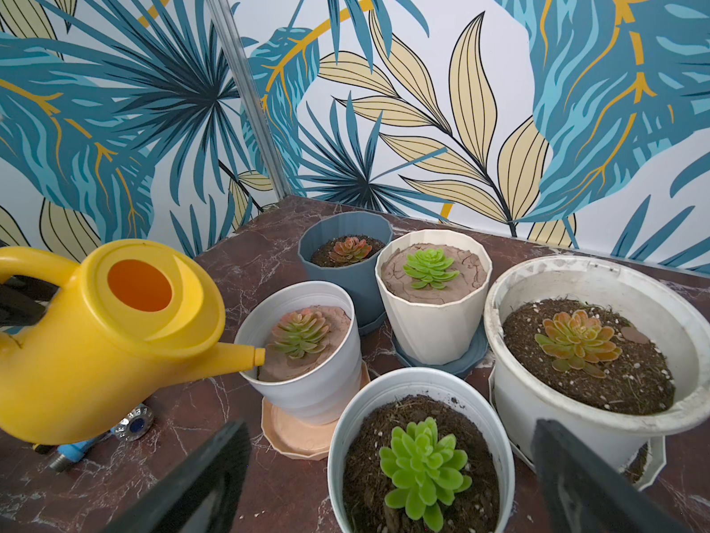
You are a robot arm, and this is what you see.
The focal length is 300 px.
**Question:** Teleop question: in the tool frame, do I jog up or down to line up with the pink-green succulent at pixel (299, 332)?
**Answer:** down

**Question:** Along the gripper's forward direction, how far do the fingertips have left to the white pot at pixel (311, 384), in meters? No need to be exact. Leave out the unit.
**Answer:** 0.15

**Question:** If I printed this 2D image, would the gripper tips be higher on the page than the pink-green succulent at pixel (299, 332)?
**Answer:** No.

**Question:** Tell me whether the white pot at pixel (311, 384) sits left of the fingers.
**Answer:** Yes.

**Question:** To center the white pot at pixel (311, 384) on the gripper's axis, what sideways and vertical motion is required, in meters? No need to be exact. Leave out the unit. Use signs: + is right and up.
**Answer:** -0.08, -0.14

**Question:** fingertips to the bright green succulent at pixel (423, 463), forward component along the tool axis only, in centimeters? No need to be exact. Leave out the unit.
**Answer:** 7

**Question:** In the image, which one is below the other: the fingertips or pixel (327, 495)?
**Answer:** Pixel (327, 495).

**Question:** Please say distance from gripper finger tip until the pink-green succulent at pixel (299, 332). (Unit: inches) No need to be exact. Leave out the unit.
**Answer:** 10

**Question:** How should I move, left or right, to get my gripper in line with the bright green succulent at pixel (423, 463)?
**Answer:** right

